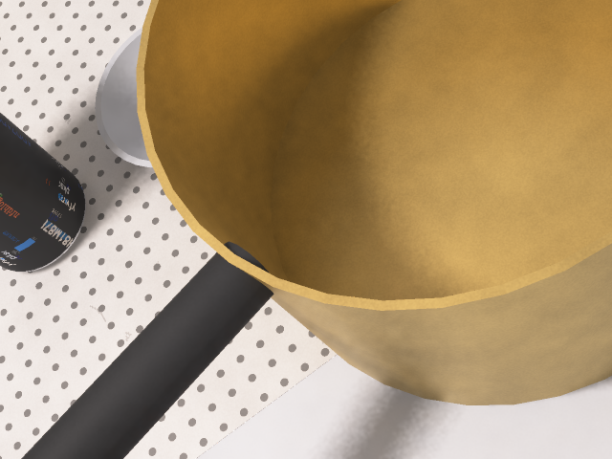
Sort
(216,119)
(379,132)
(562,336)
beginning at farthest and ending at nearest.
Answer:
(379,132)
(216,119)
(562,336)

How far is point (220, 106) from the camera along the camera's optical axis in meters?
0.44

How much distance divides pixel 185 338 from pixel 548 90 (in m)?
0.20

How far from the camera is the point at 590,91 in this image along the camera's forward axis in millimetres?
445

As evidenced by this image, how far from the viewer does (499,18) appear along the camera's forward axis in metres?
0.47

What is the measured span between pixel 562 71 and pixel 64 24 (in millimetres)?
253

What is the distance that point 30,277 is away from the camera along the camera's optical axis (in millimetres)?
507

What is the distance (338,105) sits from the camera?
0.48 metres

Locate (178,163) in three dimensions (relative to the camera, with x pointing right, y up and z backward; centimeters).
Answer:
(-4.4, 2.3, -38.4)

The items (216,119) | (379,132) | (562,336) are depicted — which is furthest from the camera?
(379,132)

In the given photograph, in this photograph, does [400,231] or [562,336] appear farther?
[400,231]

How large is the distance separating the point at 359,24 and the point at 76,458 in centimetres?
25.0

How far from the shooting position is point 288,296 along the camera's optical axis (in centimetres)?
33.6

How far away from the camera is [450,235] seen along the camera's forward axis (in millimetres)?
440

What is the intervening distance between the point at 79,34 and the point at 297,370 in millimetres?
218

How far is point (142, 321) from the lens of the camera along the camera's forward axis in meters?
0.48

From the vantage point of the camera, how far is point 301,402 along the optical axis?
0.44 m

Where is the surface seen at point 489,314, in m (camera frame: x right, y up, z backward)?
(0.052, -0.024, -0.318)

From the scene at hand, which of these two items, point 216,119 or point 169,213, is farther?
point 169,213

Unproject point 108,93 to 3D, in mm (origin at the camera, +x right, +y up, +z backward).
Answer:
(-90, 62, -511)

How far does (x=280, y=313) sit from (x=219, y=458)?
0.06 metres

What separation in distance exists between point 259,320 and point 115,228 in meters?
0.09
